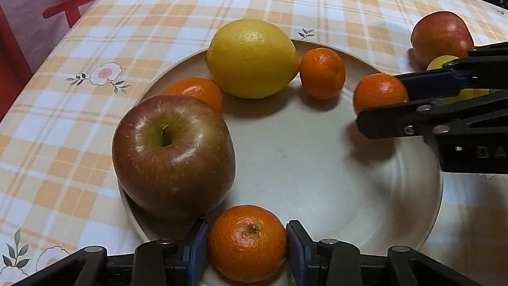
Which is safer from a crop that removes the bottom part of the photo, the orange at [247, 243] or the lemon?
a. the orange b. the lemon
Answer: b.
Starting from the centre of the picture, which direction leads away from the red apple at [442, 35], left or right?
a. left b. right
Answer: a.
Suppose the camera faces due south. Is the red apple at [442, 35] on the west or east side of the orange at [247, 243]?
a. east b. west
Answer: b.
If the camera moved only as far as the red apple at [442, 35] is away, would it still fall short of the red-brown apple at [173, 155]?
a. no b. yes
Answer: a.
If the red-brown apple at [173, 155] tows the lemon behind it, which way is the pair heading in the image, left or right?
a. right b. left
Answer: b.
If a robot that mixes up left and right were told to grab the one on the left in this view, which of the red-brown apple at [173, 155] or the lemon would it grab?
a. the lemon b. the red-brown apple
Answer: a.
